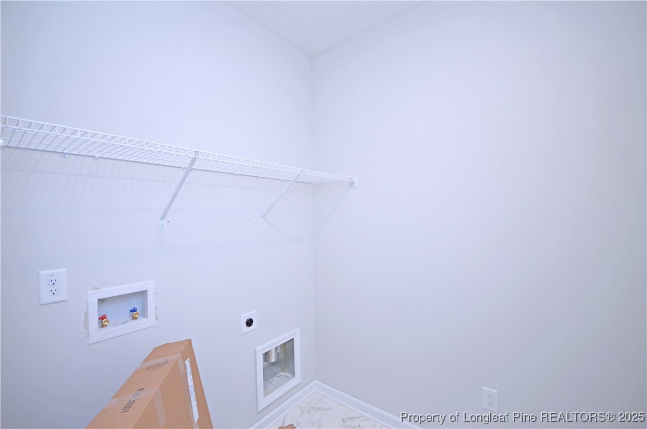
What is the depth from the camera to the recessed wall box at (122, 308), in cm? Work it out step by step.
Opposite edges: (87, 312), (156, 312)
Physical span across the line of sight: about 31.4 cm
Span in the image = 156 - 87 = 69 px
Focal length: about 270 px
Depth = focal length * physical span / span in the image = 270 * 31.4 / 69 = 122.9 cm
